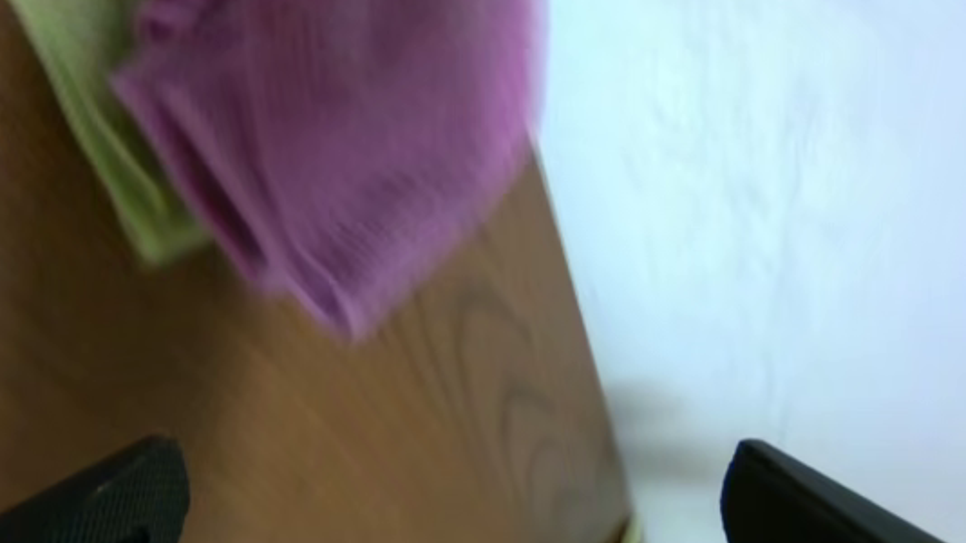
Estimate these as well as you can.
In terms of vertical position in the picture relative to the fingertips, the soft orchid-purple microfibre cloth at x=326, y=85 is further up.
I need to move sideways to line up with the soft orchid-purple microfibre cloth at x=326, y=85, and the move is 3.8 cm left.
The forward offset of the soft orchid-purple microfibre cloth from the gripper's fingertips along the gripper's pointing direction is 11.7 cm.
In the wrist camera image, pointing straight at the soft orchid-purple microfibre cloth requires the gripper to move up.
